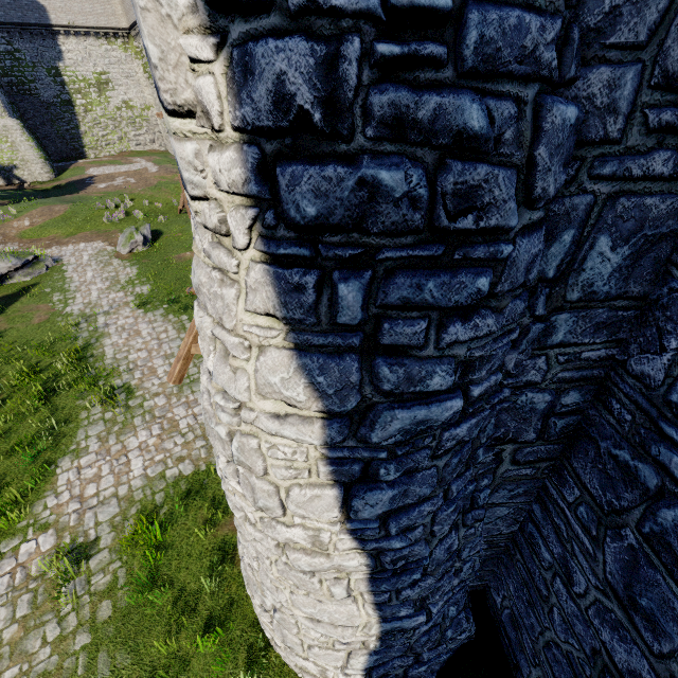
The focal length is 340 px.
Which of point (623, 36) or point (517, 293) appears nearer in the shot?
point (623, 36)

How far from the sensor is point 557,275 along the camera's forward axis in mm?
2367

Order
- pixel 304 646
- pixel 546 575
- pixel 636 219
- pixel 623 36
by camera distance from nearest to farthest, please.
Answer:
pixel 623 36
pixel 636 219
pixel 546 575
pixel 304 646

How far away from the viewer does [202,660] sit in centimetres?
533

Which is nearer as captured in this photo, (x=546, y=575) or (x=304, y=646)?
(x=546, y=575)

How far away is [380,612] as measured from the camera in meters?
3.83

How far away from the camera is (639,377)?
2674 millimetres

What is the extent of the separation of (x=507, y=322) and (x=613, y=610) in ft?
9.97

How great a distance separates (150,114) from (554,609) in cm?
6136

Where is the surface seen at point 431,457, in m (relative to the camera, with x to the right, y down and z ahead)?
(0.79, 1.01, 2.90)

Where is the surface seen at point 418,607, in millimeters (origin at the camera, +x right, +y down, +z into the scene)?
(975, 3274, 4133)

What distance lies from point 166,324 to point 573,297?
1381 centimetres

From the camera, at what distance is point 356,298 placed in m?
1.90

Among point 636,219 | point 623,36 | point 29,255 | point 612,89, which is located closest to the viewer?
point 623,36

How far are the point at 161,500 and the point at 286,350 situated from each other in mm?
7319

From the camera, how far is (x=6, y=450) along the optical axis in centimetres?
872

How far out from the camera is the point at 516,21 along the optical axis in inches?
55.3

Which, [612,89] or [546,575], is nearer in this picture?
[612,89]

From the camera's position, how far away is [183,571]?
6348 mm

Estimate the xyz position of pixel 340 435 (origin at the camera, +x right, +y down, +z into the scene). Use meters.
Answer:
(0.01, 0.70, 2.46)

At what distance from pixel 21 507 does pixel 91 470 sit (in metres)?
1.36

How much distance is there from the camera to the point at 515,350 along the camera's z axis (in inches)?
105

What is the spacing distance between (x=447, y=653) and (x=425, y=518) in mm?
3476
